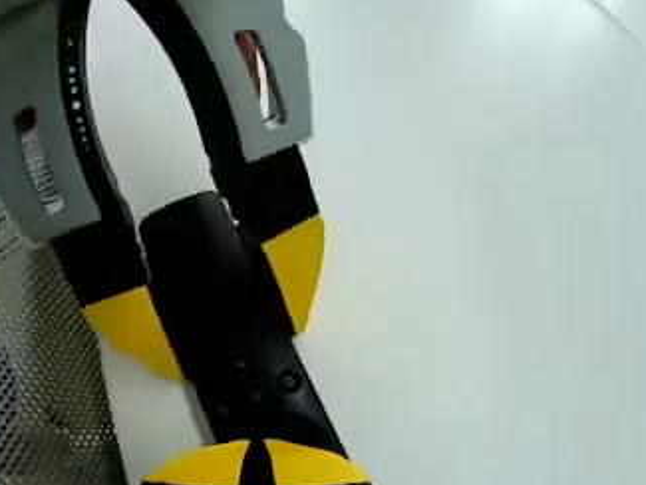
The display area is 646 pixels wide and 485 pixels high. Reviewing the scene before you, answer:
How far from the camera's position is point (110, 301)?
0.106 metres

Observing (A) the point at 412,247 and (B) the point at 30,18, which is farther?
(A) the point at 412,247

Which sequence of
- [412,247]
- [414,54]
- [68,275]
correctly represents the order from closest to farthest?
[68,275] → [412,247] → [414,54]

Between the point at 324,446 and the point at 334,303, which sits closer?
the point at 324,446

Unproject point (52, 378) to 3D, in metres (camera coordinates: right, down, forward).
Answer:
(-0.105, 0.055, 0.135)

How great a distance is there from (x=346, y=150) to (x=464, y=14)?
200 millimetres

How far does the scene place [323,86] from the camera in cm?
22.8

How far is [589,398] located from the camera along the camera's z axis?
0.498ft

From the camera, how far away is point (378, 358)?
0.155 metres

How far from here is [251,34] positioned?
10.1cm

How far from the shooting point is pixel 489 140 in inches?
8.68

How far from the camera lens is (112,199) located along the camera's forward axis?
9.9cm

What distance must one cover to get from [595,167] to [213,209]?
22.9 centimetres

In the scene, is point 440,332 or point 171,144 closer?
point 440,332

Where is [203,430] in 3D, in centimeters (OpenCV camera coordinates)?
(-4.0, 6.7, 13.3)

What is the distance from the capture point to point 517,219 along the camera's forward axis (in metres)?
0.194

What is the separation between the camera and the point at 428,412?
0.146 meters

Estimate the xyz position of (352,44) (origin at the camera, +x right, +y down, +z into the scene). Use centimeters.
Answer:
(2.3, -12.9, 25.4)

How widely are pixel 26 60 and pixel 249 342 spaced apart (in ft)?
0.358

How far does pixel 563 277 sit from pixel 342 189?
117 mm

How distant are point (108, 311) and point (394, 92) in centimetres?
19.4

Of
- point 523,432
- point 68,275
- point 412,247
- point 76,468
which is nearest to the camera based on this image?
point 68,275

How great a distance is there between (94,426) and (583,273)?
0.231 m
